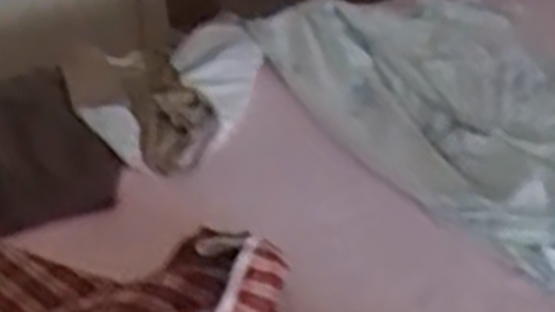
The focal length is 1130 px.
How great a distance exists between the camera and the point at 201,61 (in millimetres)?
1503

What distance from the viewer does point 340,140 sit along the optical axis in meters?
1.389

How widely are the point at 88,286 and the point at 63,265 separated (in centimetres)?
4.9

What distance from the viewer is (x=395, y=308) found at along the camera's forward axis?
126.8 cm

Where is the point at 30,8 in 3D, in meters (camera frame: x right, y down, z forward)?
(-0.374, -0.223, 1.737)

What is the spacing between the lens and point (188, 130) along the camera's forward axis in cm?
136.3

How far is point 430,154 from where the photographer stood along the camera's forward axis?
1317 mm

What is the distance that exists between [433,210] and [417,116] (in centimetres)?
16.5

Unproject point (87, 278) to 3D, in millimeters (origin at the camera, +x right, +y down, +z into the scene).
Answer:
(-194, 125, 1163)

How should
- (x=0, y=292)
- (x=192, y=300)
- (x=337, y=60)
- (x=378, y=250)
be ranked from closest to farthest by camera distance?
1. (x=192, y=300)
2. (x=0, y=292)
3. (x=378, y=250)
4. (x=337, y=60)

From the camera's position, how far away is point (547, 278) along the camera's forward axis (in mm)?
1157

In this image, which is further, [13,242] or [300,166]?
[300,166]

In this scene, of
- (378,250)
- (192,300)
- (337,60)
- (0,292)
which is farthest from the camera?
(337,60)

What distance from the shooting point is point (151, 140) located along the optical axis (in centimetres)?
136.0

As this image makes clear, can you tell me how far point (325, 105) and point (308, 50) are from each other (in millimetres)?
114

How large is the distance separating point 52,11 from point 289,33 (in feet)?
1.438

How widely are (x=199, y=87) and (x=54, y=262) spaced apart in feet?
1.133

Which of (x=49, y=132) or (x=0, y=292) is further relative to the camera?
(x=49, y=132)

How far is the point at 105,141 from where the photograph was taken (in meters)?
1.374

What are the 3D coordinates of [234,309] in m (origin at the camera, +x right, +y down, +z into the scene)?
(-0.039, 0.139, 1.028)

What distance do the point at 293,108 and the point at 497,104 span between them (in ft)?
0.851

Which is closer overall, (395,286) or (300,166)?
(395,286)

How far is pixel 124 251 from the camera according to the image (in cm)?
120.3
